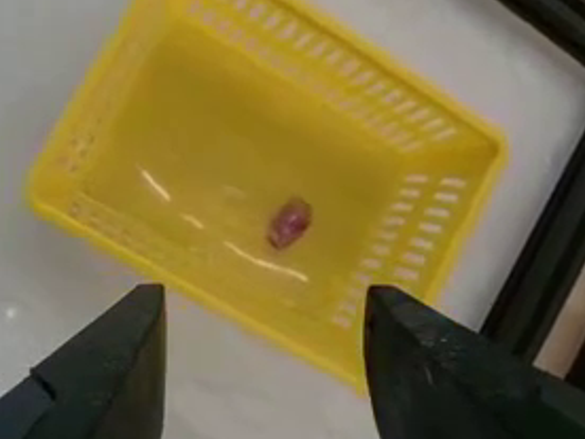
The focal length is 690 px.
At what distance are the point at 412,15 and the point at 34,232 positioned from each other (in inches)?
7.84

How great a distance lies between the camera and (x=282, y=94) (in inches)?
11.93

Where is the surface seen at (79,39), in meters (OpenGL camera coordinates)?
(-0.090, 0.076, -0.282)

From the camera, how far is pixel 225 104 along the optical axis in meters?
0.298

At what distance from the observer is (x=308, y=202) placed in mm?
311

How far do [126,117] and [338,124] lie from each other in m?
0.093

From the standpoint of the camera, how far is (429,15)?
33.5cm

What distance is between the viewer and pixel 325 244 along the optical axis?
31.4cm

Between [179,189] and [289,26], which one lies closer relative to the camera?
[289,26]

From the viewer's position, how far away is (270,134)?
305 millimetres

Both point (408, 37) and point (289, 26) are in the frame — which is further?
point (408, 37)

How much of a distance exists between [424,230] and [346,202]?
4.0 centimetres

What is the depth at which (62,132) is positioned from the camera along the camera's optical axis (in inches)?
8.87

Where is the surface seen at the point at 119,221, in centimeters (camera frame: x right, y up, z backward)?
(-7.0, -0.1, -27.5)

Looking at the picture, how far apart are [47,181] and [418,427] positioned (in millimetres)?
179

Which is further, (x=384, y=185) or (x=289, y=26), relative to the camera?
(x=384, y=185)

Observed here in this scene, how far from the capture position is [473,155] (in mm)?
287

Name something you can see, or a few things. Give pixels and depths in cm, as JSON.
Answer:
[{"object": "yellow tray", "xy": [179, 107], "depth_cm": 29.1}]
